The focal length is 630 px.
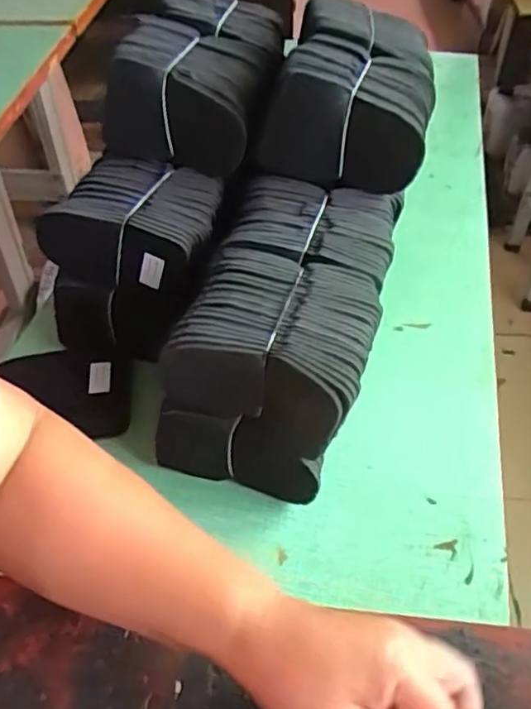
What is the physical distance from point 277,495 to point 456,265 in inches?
15.37

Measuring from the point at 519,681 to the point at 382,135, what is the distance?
0.43 meters

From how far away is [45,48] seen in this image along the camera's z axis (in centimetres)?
131.4

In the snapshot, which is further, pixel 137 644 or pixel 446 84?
pixel 446 84

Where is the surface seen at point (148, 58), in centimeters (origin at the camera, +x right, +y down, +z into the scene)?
(-11.0, -27.9, 57.0)

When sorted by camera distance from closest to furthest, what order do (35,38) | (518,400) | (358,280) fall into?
(358,280) → (35,38) → (518,400)

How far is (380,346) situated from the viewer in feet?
2.38

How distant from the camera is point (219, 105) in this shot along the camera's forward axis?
1.877 feet

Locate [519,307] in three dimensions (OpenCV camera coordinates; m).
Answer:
(0.725, -0.138, 1.815)

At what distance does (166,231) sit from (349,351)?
0.21 metres

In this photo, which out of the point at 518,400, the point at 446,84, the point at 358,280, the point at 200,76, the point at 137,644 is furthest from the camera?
the point at 518,400

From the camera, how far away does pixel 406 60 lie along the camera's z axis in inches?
24.20

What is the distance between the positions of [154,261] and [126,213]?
0.05 metres

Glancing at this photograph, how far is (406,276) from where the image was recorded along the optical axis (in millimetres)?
777

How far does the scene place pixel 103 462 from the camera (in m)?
0.40

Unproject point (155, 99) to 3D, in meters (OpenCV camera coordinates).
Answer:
(-0.106, -0.244, 0.584)

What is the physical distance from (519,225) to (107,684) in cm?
177.2

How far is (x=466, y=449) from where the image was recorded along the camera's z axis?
0.62 meters

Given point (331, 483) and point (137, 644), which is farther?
point (331, 483)

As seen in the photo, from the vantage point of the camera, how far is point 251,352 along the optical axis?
1.523 feet

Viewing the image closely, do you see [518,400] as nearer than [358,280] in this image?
No

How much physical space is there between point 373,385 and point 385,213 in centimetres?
19.3

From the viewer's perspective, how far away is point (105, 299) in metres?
0.64
